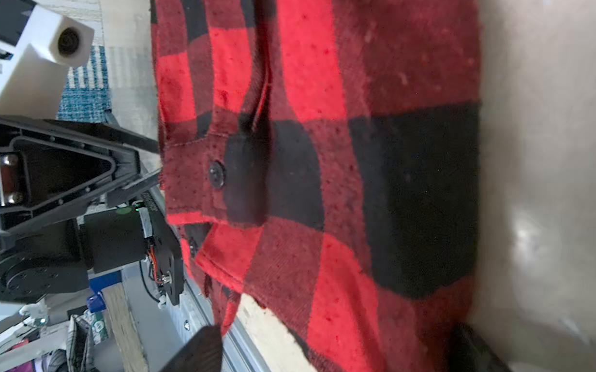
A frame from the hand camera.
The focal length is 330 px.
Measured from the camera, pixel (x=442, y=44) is 0.070 meters away.
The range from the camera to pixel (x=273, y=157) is 0.138 meters.
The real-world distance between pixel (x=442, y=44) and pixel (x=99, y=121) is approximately 0.693 meters.
